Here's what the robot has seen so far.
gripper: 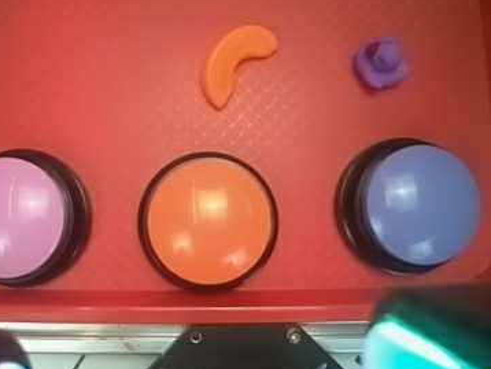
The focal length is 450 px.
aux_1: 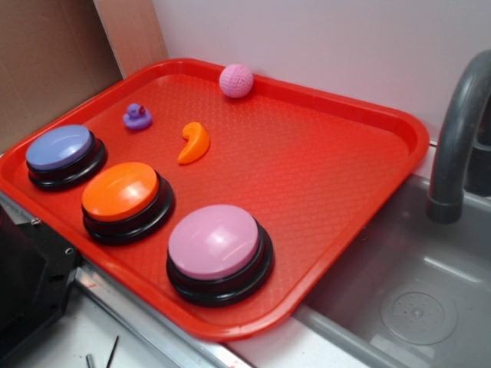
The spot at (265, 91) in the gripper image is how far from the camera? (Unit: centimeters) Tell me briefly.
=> About 30.2 cm from the camera.
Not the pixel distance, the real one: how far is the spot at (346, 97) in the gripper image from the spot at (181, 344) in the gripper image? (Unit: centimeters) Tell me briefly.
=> 19.0 cm
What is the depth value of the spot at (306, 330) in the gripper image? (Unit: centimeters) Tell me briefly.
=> Estimated at 28.7 cm.
